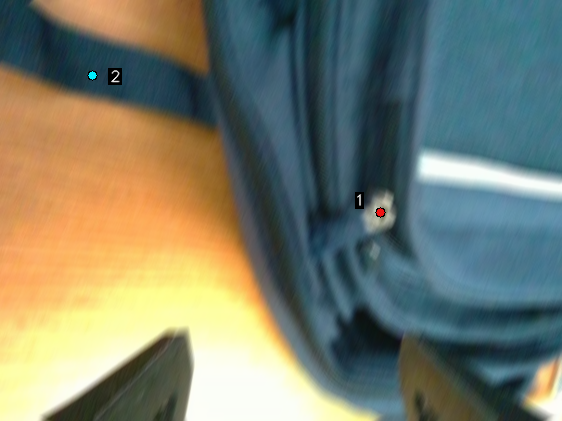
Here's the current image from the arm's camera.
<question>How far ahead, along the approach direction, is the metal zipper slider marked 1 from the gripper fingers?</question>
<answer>6.3 cm</answer>
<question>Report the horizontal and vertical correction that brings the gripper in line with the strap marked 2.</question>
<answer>8.0 cm to the left / 6.5 cm up</answer>
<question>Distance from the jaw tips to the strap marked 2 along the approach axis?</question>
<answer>8.0 cm</answer>
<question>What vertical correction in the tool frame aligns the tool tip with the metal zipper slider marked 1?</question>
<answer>1.4 cm up</answer>
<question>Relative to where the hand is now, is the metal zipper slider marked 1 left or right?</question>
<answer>Right</answer>
